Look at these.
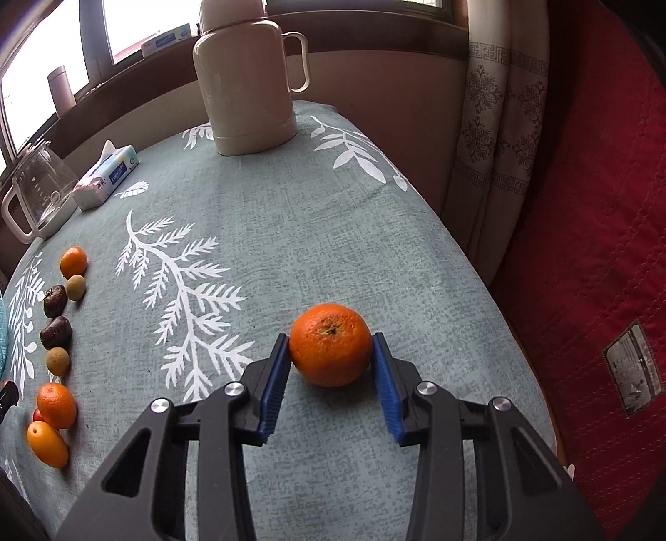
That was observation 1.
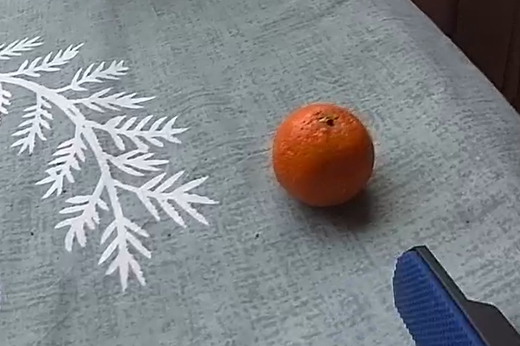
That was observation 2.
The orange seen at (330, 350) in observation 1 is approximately 3.6 centimeters in width.
